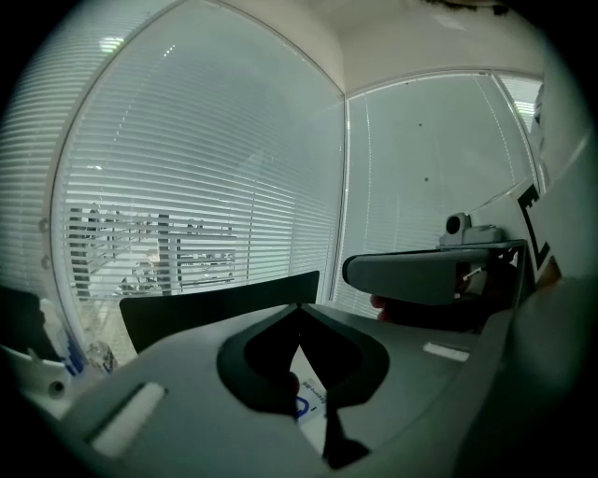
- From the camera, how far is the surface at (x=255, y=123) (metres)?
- 0.384 m
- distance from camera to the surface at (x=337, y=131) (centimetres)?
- 72.4 cm
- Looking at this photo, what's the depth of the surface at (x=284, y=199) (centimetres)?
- 52.3 cm
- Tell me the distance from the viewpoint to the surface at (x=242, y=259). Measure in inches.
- 16.8 in
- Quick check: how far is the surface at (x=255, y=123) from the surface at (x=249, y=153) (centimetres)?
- 11.6 cm
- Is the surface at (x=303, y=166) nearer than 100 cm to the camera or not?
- yes
